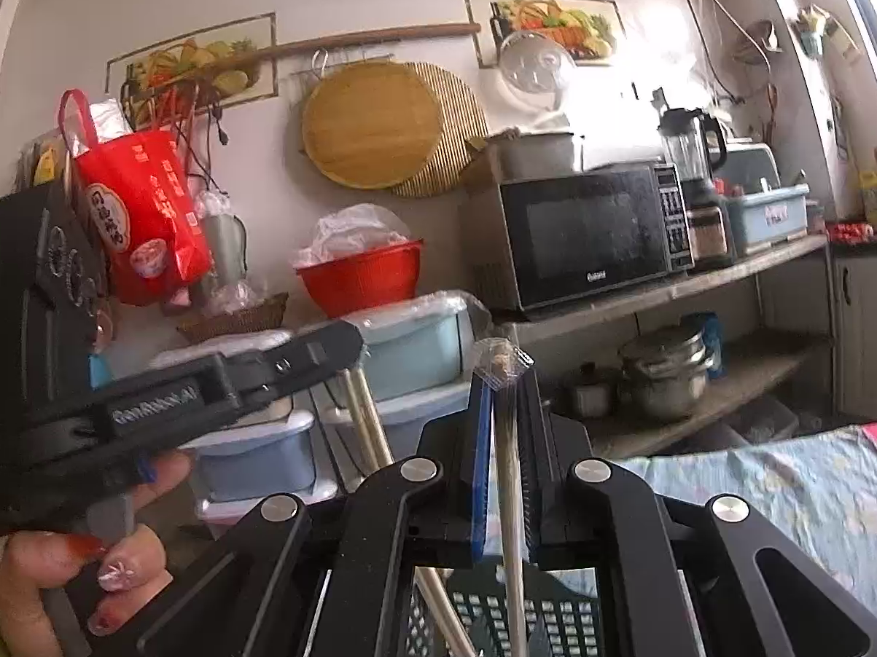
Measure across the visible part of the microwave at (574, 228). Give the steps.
Real size ≈ 26.3 cm
Edges: (563, 174), (588, 297)
Apparent size = √((588 - 563)² + (297 - 174)²) = 126 px
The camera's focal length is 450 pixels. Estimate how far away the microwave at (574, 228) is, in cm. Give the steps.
Distance from the camera = focal length × real size / apparent size = 450 × 26.3 / 126 = 93.9 cm
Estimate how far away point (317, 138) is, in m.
1.058
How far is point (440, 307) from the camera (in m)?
0.825
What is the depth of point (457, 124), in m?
1.186
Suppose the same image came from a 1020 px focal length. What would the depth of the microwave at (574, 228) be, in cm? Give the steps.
Distance from the camera = focal length × real size / apparent size = 1020 × 26.3 / 126 = 212.9 cm
